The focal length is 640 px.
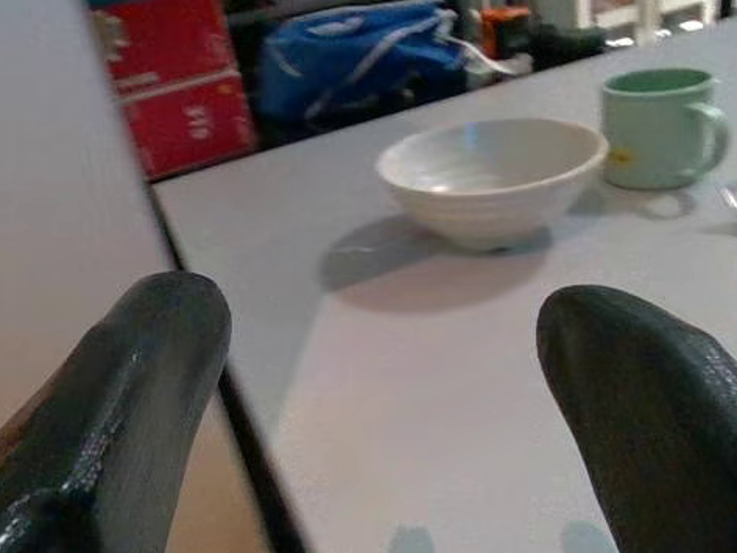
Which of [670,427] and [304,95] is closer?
[670,427]

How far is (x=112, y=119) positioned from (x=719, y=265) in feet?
1.12

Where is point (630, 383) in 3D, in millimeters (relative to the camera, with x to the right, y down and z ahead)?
(32, 13, 79)

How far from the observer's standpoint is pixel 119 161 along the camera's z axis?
0.656 ft

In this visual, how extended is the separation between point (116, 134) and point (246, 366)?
0.648 feet

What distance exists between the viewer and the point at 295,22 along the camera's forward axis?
87.3cm

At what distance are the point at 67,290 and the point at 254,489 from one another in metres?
0.14

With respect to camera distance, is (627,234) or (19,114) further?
(627,234)

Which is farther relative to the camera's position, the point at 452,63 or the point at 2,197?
the point at 452,63

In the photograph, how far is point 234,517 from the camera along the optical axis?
0.28 m

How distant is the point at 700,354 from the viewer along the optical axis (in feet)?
0.24

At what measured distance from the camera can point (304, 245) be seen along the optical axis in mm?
497

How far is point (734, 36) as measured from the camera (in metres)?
0.85

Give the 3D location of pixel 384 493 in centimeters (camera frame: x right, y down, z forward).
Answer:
(0.6, 9.2, 27.3)

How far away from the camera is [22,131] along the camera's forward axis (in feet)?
0.61

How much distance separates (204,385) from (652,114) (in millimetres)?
442

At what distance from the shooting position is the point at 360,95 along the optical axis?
0.86m

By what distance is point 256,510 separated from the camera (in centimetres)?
28.6

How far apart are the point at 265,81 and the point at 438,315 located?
607mm

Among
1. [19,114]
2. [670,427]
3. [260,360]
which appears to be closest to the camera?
[670,427]

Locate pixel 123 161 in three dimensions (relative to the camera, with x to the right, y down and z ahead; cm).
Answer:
(-8.0, -3.8, 20.1)

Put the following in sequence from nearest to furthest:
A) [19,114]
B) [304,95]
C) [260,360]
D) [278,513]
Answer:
[19,114]
[278,513]
[260,360]
[304,95]

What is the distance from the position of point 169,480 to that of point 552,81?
0.83 metres
